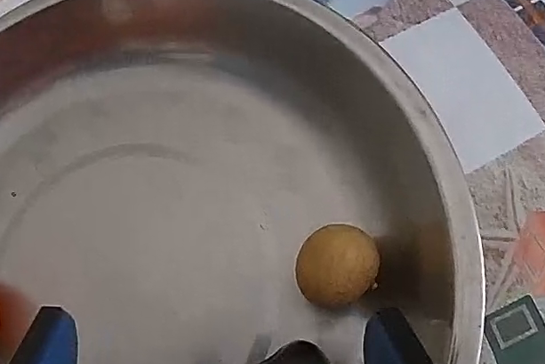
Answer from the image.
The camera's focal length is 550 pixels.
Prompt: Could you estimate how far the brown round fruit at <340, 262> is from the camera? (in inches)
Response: 5.9 inches

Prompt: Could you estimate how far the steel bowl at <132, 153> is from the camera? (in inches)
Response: 8.2 inches

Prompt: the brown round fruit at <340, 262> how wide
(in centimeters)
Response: 2.4 centimeters

